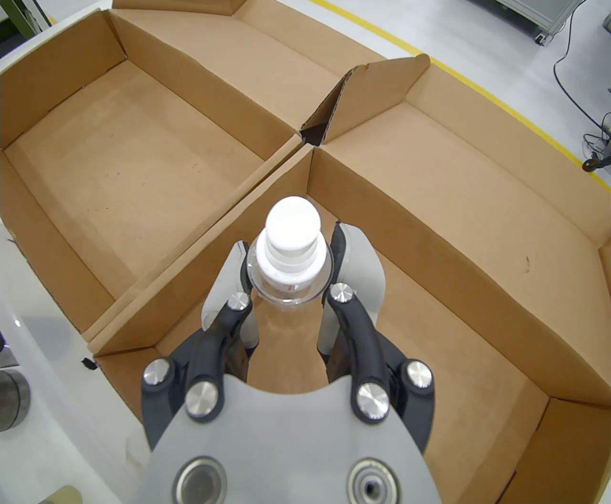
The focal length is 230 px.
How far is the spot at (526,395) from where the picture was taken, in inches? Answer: 7.3
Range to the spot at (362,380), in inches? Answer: 2.4
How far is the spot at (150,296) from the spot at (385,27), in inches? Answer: 77.2
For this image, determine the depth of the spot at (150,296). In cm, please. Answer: 14.5
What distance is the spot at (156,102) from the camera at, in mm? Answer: 274
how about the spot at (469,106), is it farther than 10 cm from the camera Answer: Yes.
